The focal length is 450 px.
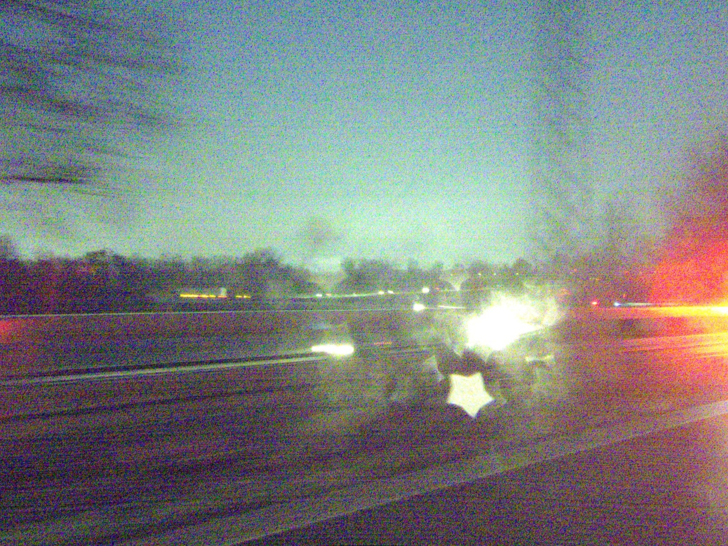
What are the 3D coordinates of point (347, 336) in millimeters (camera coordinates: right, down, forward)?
(-164, 595, 4404)

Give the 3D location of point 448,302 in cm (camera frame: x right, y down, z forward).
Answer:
(94, 32, 495)

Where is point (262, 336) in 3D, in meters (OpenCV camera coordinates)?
(-0.83, 0.50, 3.69)

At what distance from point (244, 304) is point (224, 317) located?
0.21 meters

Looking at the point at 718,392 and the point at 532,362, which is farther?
the point at 718,392

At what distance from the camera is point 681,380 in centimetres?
660

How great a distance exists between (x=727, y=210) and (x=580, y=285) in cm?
1550

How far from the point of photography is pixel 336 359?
22.2 meters

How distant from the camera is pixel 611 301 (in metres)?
6.27

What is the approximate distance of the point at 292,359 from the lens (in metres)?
20.7

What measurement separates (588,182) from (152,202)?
17013 mm

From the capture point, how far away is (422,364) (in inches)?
624

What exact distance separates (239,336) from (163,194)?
606cm

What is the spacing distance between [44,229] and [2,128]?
6482mm

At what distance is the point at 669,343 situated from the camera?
6.64 meters

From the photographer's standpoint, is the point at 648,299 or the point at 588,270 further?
the point at 588,270

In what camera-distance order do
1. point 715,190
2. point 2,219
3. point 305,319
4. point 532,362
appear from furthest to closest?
point 715,190, point 2,219, point 532,362, point 305,319

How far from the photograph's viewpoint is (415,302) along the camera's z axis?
454 cm

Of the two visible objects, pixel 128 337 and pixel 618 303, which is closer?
pixel 128 337

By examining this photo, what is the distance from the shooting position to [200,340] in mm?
3573

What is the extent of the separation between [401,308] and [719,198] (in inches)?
1178

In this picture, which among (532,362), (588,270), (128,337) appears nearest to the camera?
(128,337)

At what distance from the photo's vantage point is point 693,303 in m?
7.33
